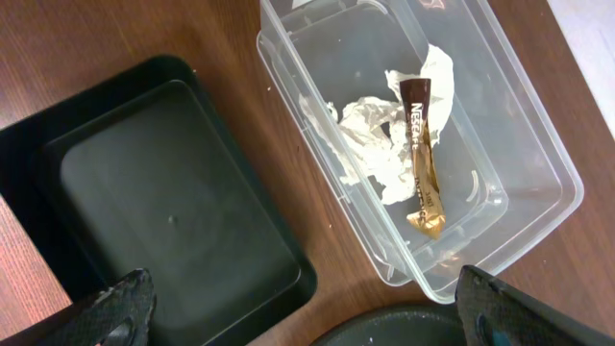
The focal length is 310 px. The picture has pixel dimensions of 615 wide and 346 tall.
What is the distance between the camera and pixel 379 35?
36.9 cm

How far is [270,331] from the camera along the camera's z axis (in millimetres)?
327

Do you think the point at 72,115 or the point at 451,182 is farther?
the point at 451,182

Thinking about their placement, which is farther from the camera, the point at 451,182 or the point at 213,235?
the point at 451,182

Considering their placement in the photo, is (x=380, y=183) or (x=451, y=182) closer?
(x=380, y=183)

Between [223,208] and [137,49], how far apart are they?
186 millimetres

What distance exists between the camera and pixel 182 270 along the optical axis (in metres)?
0.31

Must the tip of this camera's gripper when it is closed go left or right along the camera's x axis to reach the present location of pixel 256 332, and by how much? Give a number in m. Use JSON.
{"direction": "left", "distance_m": 0.050}

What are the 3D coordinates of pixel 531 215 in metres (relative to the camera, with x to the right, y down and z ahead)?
(0.219, 0.041, 0.303)

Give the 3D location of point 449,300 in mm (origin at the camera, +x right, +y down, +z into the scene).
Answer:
(115, 103, 252)

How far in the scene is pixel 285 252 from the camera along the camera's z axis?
333 millimetres

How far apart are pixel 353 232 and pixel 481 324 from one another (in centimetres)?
26.9

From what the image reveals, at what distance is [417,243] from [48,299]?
1.248 ft

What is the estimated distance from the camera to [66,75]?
0.31m

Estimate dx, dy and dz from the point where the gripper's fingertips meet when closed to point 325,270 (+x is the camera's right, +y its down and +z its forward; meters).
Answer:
(0.019, 0.072, 0.247)

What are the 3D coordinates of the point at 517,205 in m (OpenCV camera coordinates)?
(0.234, 0.035, 0.347)

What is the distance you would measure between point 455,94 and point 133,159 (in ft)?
1.21

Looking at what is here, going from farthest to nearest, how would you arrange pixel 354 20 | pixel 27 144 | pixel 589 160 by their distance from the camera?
1. pixel 589 160
2. pixel 354 20
3. pixel 27 144

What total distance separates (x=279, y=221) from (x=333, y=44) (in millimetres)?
209

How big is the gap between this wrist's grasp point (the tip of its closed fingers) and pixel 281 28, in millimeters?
214

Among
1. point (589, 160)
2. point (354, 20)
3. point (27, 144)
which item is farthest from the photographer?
point (589, 160)

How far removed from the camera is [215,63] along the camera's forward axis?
1.096ft

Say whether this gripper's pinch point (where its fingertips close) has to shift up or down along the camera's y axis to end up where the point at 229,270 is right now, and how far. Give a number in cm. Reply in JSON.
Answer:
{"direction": "down", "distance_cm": 6.6}

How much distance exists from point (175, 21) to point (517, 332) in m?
0.38

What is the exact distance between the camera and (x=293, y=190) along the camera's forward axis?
342mm

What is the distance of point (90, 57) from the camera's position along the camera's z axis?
0.31 metres

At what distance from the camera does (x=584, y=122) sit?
0.42 m
